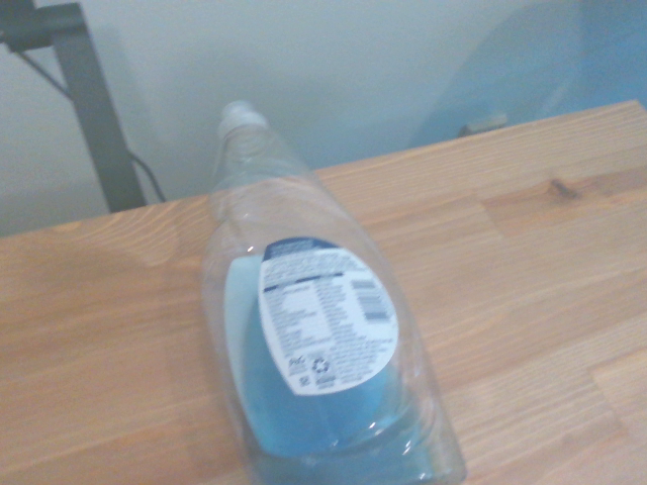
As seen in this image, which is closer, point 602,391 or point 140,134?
point 602,391

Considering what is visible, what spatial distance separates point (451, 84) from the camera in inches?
34.02

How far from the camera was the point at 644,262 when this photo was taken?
40.5cm

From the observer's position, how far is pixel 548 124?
1.515 ft

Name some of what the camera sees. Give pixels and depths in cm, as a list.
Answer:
- dish soap [313,354]: 27.7 cm

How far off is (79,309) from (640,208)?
0.37 meters

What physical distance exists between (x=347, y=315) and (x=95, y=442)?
135mm

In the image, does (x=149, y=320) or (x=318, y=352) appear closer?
(x=318, y=352)

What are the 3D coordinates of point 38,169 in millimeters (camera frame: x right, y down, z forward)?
(-325, -93, 712)

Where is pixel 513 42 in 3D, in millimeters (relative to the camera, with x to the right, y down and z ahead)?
(262, -283, 841)

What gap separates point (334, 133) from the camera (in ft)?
2.82

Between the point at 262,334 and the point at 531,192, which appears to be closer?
the point at 262,334

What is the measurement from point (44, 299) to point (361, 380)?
17.8 centimetres

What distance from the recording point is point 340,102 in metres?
0.81

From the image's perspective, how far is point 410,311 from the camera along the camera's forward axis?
359 millimetres

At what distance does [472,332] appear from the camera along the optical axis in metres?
0.36

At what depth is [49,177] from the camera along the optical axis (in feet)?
2.39

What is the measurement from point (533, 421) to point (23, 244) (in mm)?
298
